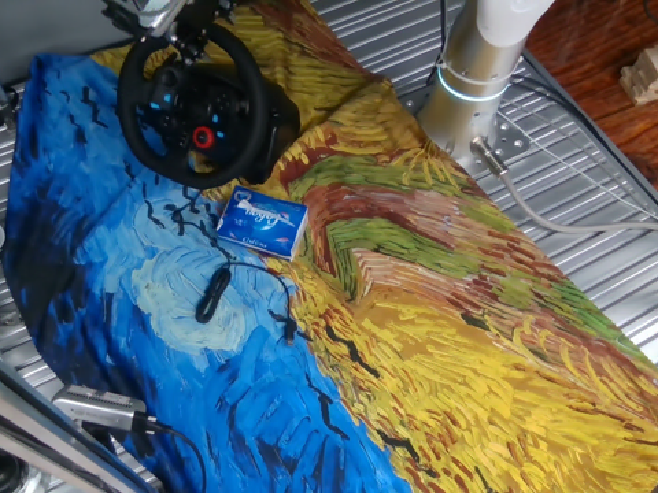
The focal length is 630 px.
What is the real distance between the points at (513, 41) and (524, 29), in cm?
2.5
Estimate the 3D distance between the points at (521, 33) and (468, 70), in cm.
10.2
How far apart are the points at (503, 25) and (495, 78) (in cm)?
11.9
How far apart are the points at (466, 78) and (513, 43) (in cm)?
9.7
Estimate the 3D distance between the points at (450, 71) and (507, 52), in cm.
10.4
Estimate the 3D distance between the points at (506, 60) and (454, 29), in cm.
9.7
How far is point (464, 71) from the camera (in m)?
1.030
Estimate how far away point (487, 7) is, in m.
0.894
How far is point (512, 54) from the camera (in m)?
0.990
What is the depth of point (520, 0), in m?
0.884
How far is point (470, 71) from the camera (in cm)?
102.2
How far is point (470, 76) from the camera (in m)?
1.029
